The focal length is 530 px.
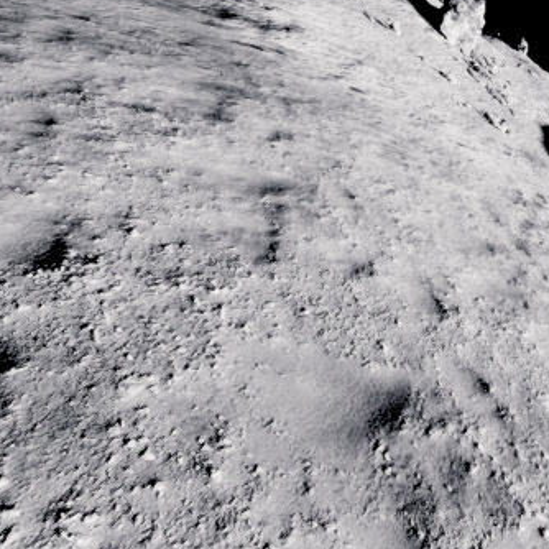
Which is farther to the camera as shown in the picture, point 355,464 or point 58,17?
point 58,17

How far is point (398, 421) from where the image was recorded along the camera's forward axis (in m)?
4.17

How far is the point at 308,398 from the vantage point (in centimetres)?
412

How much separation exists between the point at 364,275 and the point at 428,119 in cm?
1452

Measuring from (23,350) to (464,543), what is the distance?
3226 millimetres

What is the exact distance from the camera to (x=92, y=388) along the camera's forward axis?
3640 mm

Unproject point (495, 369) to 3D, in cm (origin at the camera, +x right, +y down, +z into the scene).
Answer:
(243, 104, 539)

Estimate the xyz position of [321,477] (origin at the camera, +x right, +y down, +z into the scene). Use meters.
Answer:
(0.33, 1.38, 3.45)

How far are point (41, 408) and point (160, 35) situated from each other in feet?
35.8

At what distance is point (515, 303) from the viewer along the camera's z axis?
7.30m

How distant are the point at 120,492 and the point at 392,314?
350cm

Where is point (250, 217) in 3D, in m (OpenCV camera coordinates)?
(-0.24, -0.66, 6.55)

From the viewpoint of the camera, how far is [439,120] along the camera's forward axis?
65.3 feet

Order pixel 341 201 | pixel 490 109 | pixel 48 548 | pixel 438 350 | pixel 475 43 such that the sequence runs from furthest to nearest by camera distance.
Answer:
pixel 475 43 → pixel 490 109 → pixel 341 201 → pixel 438 350 → pixel 48 548

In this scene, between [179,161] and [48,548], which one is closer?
[48,548]

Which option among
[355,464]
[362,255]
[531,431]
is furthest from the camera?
[362,255]

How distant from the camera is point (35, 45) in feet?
29.8

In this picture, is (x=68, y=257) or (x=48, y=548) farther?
(x=68, y=257)

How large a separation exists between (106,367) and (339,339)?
211 cm

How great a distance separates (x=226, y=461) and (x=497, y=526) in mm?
1993

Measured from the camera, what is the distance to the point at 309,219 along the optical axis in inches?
278

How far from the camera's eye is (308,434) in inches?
149

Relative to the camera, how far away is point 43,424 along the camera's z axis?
3.29 metres
